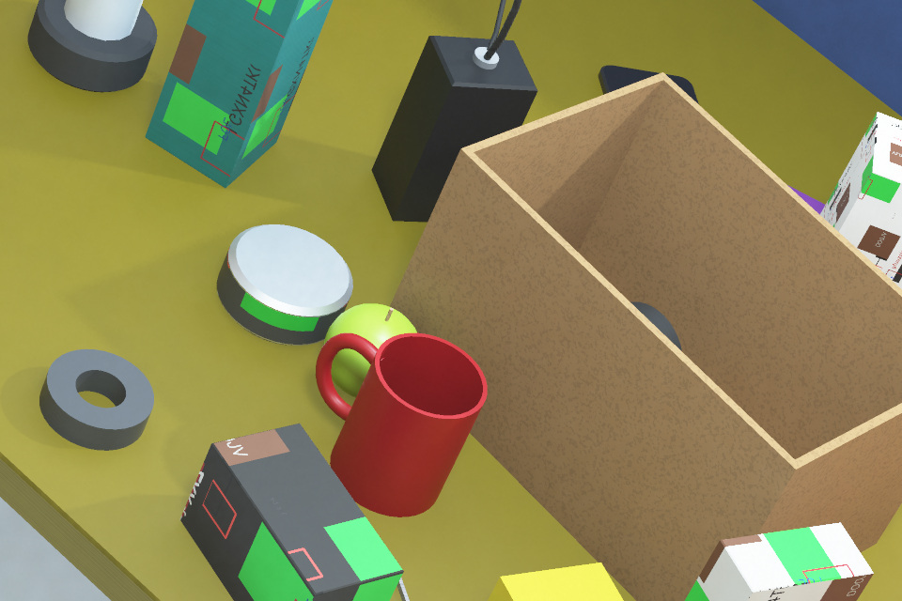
Checking: how far is the box at (285, 524) from my camera right now? (Unit: feet) Around 6.1ft
depth from camera for the can at (284, 284)
(Unit: feet) Around 6.7ft
camera-to-point at (701, 51) minus camera-to-point at (37, 187)? (Unit: feet) Around 1.2ft
what is distance between the box at (285, 524) and the mug at (402, 419)
(Unit: feet) Around 0.4ft
What is the Euclidean distance between the point at (612, 482) and the can at (284, 284)? (Unit: feet) Around 0.8ft
For this image, determine the depth of the mug at (402, 419). (Unit: feet) Around 6.3ft
Tell me the distance between the point at (37, 187) and the point at (524, 78). (Unit: feet) Around 1.1ft
